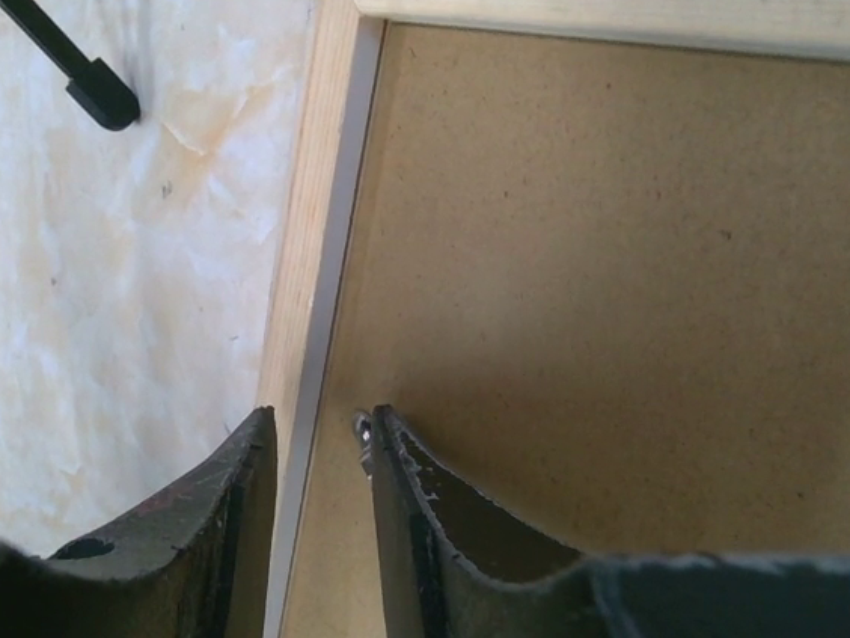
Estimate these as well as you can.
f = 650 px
Does the brown board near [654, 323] lie left or right of the jaws?
a) left
b) right
b
